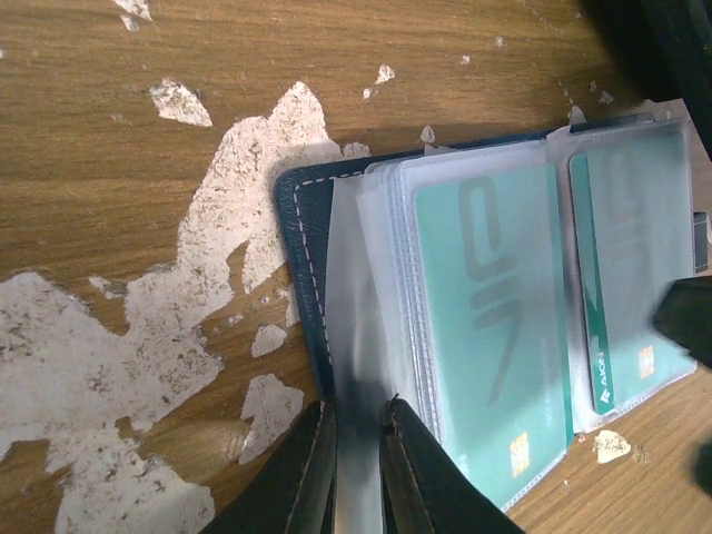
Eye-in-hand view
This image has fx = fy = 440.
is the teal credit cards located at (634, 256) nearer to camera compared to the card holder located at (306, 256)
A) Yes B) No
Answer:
B)
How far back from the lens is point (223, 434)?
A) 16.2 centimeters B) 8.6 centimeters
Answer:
B)
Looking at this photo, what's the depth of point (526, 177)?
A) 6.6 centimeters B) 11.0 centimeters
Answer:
B)
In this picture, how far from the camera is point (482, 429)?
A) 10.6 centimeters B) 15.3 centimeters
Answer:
A)
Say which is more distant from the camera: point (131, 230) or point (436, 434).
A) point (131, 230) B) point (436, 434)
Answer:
B)
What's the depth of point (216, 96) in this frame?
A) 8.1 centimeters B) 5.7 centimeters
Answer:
A)
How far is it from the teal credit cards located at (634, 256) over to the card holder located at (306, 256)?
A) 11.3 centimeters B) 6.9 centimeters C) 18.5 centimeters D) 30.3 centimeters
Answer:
A)
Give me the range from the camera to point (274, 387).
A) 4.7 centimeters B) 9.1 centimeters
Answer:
B)
